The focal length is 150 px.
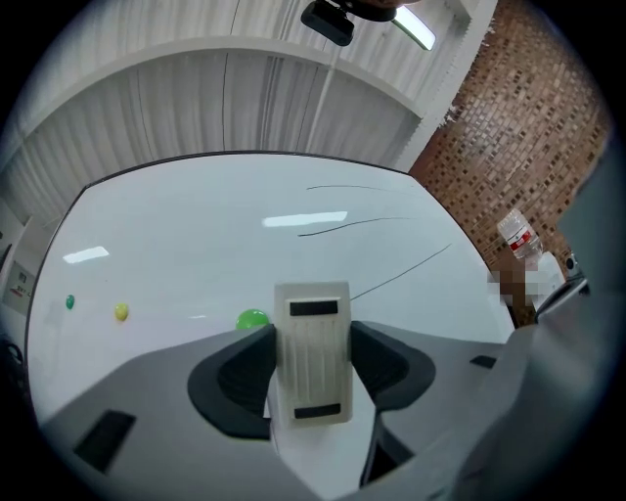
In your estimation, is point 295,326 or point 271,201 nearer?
point 295,326

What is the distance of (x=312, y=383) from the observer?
89mm

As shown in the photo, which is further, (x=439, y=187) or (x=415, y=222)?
(x=439, y=187)

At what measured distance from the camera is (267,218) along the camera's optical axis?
0.218 metres

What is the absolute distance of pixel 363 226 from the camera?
0.262m

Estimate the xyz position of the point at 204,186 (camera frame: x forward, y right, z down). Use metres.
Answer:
(0.230, -0.200, -0.117)

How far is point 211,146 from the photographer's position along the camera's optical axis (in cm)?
113.7

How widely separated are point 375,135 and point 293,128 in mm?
1126

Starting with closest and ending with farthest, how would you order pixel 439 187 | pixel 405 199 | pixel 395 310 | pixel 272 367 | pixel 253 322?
pixel 272 367
pixel 253 322
pixel 395 310
pixel 405 199
pixel 439 187

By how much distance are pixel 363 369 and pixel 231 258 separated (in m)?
0.174

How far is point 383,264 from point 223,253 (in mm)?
232

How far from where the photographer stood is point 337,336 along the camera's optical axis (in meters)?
0.097

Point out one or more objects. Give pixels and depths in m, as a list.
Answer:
- eraser (313, 333): 0.098 m

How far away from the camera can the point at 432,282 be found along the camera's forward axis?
228 millimetres

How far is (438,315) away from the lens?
190 millimetres

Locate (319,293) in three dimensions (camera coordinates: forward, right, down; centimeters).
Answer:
(10.3, 0.5, 3.2)

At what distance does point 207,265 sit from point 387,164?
8.883 ft

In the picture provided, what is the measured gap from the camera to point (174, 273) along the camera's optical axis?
137mm
